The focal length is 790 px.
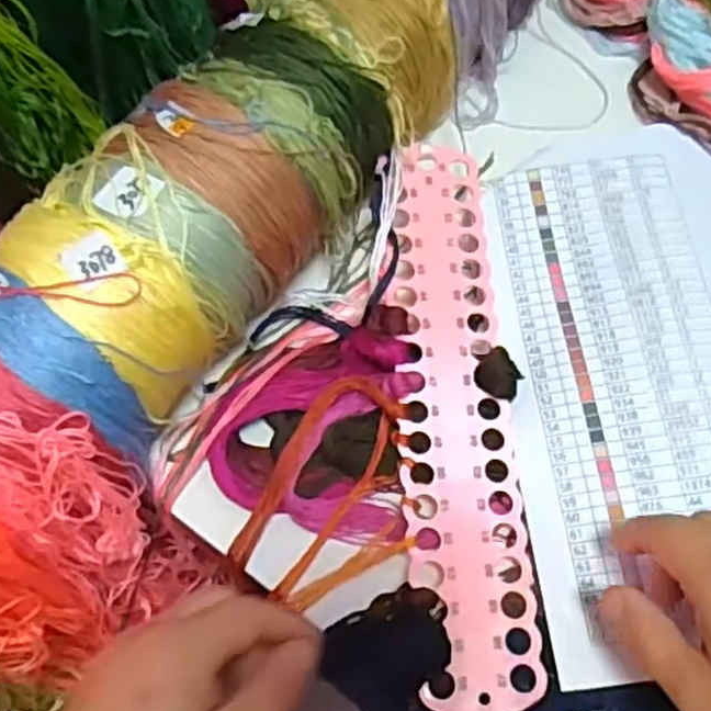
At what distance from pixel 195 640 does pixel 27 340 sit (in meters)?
0.138

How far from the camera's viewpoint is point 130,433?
35.6cm

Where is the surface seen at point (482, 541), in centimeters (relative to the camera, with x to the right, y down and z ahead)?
(5.9, 8.7, 37.1)

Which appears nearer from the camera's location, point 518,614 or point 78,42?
point 518,614

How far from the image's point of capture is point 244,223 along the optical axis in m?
0.371

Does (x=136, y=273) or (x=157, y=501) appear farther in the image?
(x=157, y=501)

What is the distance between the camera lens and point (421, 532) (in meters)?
0.371

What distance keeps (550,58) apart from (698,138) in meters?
0.111

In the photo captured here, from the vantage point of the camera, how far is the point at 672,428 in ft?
1.277

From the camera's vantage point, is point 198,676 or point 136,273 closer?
point 198,676

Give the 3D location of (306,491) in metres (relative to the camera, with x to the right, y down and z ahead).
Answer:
(-0.024, 0.067, 0.391)

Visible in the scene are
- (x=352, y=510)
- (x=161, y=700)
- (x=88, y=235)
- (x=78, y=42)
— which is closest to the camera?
(x=161, y=700)

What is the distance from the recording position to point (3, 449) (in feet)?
1.042

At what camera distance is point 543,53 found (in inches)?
20.71

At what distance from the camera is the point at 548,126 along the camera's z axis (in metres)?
0.508

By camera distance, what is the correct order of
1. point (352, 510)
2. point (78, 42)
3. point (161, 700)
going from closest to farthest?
point (161, 700) < point (352, 510) < point (78, 42)

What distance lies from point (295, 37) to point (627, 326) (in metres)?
0.225

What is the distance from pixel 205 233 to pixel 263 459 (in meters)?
0.116

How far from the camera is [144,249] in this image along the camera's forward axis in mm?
345

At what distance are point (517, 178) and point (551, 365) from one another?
0.119m

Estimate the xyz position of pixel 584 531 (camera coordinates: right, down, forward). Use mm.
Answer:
(109, 84, 375)

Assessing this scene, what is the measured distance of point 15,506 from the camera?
329mm

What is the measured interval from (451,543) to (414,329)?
0.360 ft
